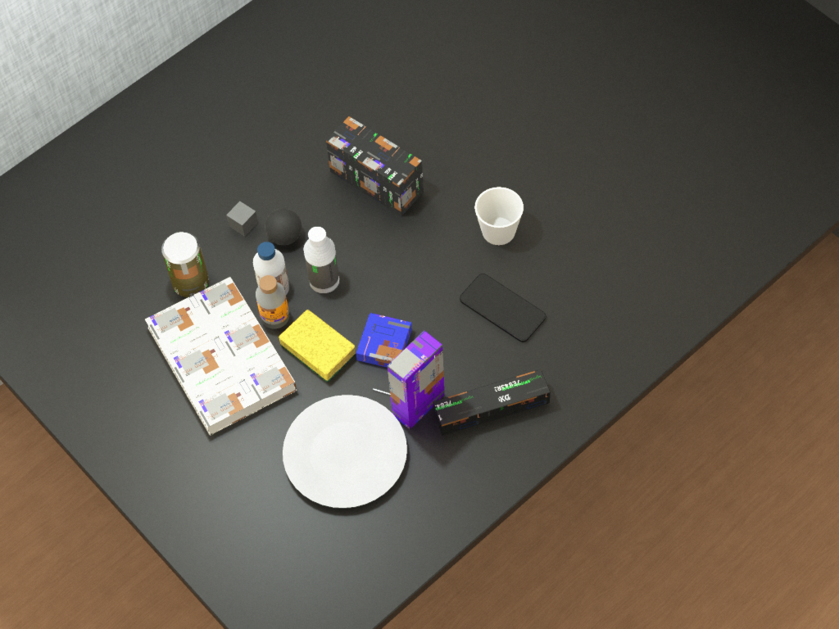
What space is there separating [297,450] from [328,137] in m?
0.65

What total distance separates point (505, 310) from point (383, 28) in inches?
26.98

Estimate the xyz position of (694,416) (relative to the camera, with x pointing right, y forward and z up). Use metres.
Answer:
(0.574, 3.498, -0.213)

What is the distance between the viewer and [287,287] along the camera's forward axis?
296.5 cm

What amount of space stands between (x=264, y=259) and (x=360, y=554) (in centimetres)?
53.6

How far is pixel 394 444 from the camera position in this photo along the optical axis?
280.8 cm

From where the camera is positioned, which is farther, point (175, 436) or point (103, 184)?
point (103, 184)

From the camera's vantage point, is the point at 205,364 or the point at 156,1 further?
the point at 156,1

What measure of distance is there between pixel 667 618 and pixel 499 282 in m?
0.80

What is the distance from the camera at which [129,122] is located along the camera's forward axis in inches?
125.11

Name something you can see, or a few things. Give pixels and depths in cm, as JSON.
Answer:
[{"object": "phone", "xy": [502, 307], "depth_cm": 293.8}, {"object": "bottle", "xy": [321, 261], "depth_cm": 288.3}]

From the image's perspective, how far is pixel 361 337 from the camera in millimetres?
2897

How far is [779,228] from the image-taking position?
301.1 centimetres

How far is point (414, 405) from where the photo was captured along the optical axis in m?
2.78

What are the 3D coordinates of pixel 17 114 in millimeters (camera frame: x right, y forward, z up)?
(-731, 3044, 364)

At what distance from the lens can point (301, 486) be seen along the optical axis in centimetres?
277.2

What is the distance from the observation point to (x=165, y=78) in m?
3.23
